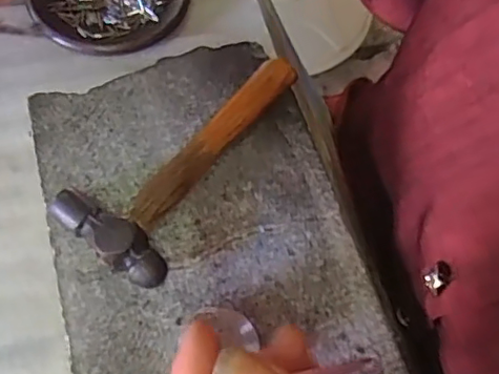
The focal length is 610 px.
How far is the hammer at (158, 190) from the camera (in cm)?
31.9
